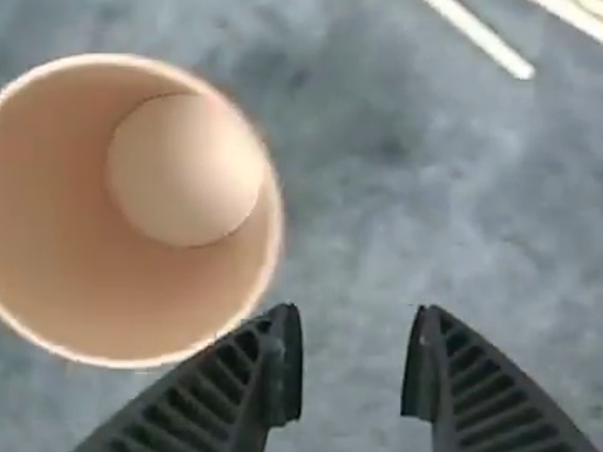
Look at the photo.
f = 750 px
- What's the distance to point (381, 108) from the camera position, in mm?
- 261 mm
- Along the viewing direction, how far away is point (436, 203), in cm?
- 26.6 cm
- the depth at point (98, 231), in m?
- 0.247 m
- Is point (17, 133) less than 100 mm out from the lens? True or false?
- False
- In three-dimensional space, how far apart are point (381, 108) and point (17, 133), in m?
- 0.121 m
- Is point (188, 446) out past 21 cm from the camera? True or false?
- False
